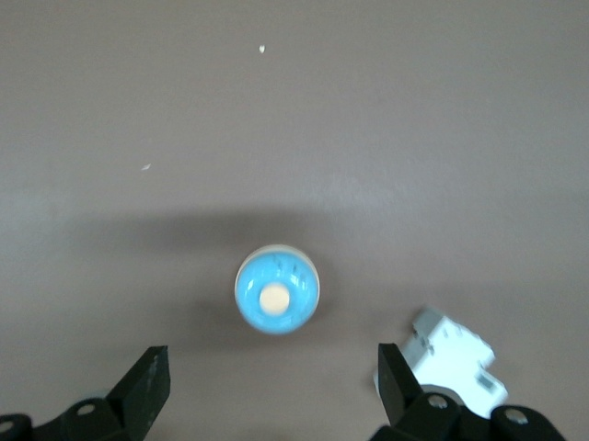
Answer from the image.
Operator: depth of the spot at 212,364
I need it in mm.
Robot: About 278 mm.
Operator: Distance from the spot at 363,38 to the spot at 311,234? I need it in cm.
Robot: Estimated: 15.6 cm.
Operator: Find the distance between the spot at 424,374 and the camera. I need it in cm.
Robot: Depth: 24.3 cm.
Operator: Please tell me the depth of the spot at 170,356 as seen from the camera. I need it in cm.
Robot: Approximately 27.8 cm.
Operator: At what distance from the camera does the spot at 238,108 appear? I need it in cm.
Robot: I'd estimate 27.2 cm.
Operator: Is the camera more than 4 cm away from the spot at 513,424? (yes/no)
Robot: Yes.
